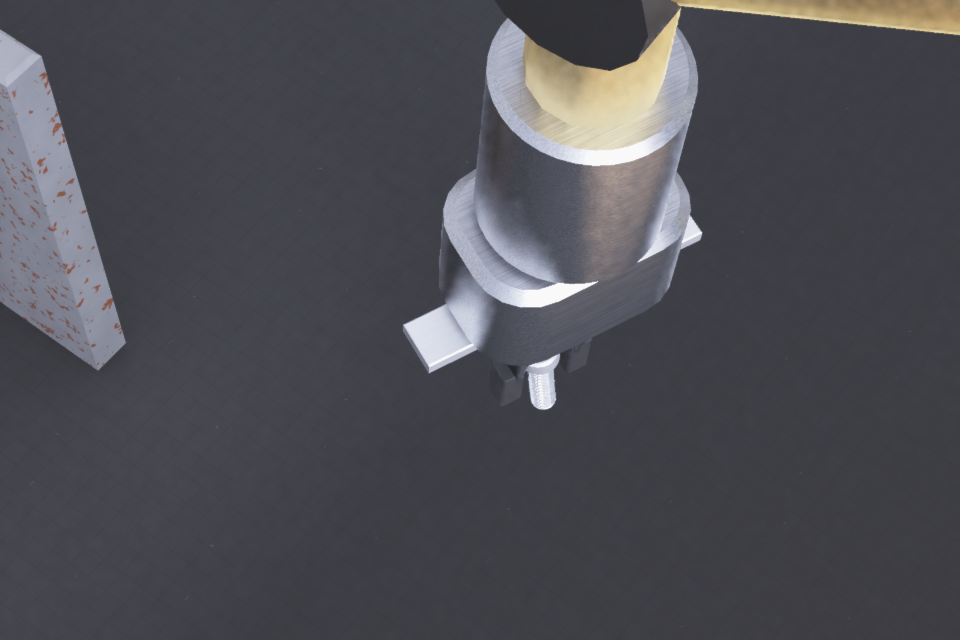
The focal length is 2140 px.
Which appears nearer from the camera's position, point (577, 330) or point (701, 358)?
point (577, 330)

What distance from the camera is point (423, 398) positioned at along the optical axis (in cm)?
183.2

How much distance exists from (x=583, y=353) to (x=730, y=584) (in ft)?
3.202

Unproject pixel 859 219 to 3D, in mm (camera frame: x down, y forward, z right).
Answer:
(-90, 1924, 340)

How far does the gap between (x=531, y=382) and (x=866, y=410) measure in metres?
1.063

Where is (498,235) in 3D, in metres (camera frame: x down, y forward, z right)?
(-0.026, 0.666, 0.006)

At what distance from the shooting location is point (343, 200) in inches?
76.49

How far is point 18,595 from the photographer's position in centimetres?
173.9

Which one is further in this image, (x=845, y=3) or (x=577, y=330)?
(x=577, y=330)

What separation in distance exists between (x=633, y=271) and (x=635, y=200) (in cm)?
6.1

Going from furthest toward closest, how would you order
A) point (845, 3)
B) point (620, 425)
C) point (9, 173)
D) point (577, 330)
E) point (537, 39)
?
1. point (620, 425)
2. point (9, 173)
3. point (577, 330)
4. point (537, 39)
5. point (845, 3)

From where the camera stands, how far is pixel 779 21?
2047 millimetres

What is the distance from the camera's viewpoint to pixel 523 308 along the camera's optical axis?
26.60 inches

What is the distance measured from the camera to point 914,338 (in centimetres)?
185.7

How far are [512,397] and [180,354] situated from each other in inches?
43.25

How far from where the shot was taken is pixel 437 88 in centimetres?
201.0

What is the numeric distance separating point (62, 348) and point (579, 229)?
128.6cm

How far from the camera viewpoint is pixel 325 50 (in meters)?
2.036

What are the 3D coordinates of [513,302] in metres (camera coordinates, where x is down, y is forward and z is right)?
(-0.006, 0.675, 0.011)

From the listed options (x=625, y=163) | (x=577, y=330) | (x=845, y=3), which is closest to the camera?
(x=845, y=3)

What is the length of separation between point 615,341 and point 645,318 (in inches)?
1.40

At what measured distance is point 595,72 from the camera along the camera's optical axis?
583 millimetres
